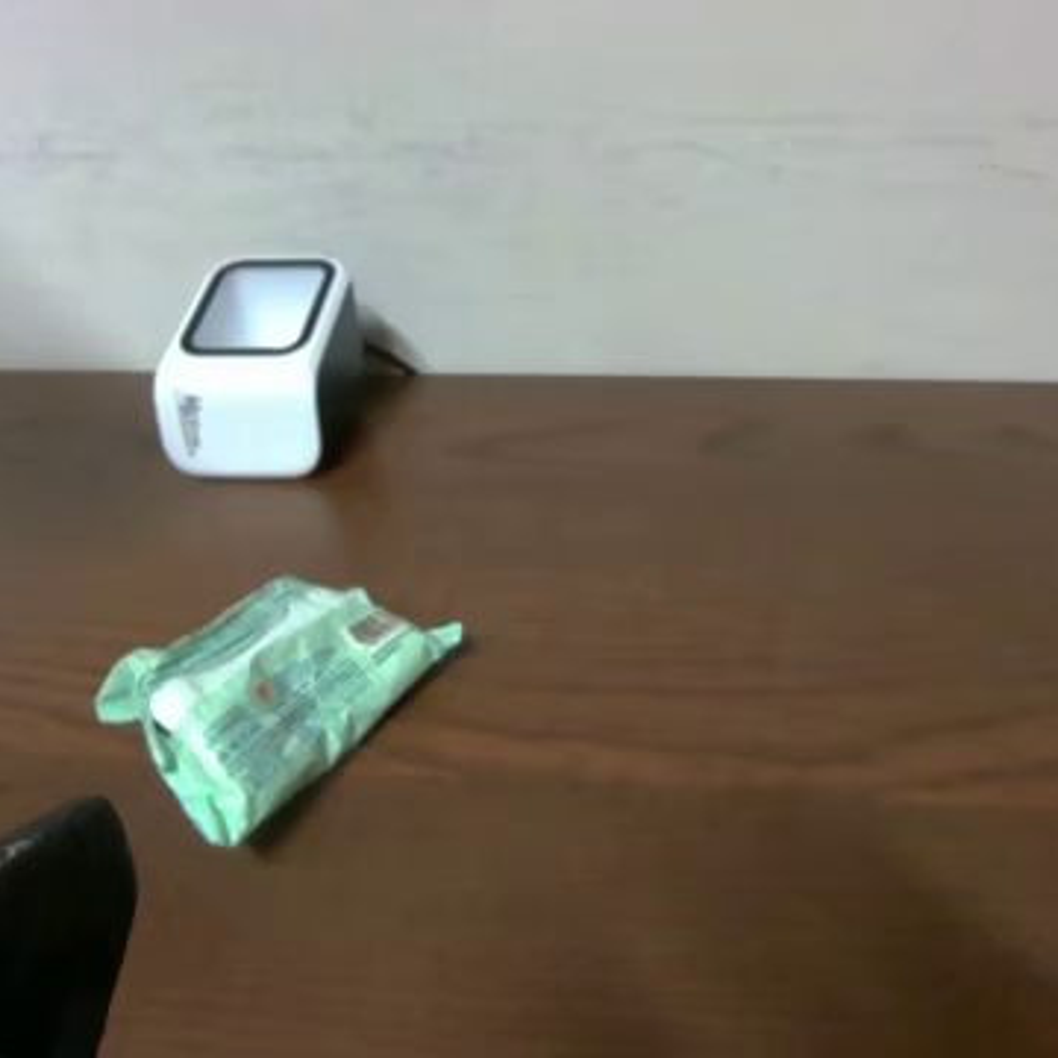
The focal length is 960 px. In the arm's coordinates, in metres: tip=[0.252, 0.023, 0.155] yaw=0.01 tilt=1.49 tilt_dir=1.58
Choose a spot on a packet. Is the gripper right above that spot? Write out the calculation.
Packet: at (265, 692)
Going straight down, the gripper lands: below the picture
Error right in the picture ~ -0.112 m
Error up in the picture ~ 0.177 m
Picture right, in the arm's axes = (cos(yaw), sin(yaw)) = (cos(0.01), sin(0.01)) = (1.000, 0.010)
Picture up, in the arm's axes = (-sin(yaw), cos(yaw)) = (-0.010, 1.000)
Move = error right * picture right + error up * picture up = -0.112 * (1.000, 0.010) + 0.177 * (-0.010, 1.000) = (-0.114, 0.176) m
Target = tip + move = (0.252, 0.023) + (-0.114, 0.176) = (0.138, 0.199) m
Distance to move = sqrt((-0.114)**2 + 0.176**2) = 0.210 m
Lined up (within 0.02 m)? 0.210 >= 0.02, so no
